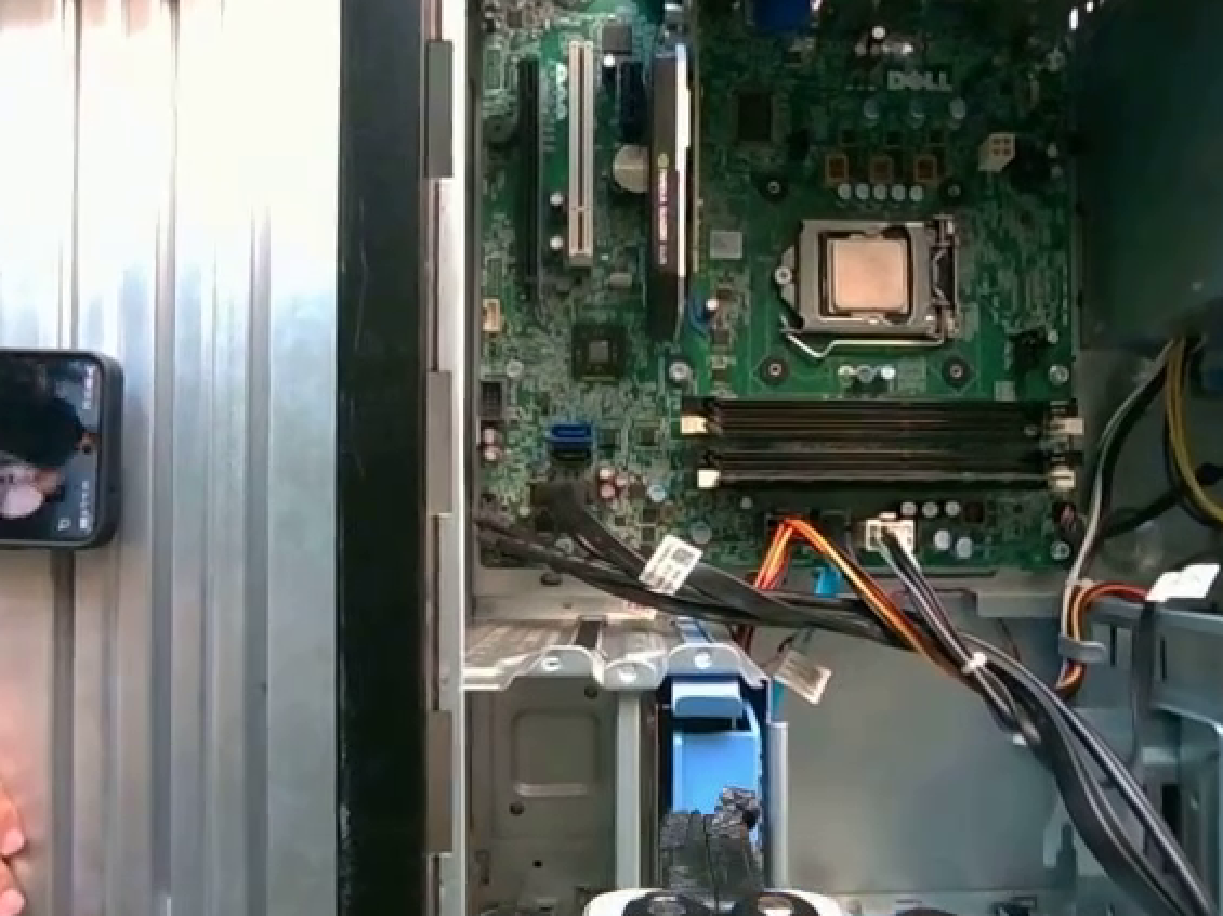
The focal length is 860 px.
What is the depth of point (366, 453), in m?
0.185
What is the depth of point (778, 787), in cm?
21.5
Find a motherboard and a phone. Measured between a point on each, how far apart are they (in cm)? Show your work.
Motherboard: pixel (780, 204), depth ~ 34.9 cm
Phone: pixel (40, 414), depth ~ 33.8 cm
Offset in the image plane ~ 30.9 cm
Depth offset = 34.9 - 33.8 = 1.1 cm
Total distance = sqrt(offset in the image plane**2 + depth offset**2) = sqrt(30.9**2 + 1.1**2) = 30.9 cm
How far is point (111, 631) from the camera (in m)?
0.351
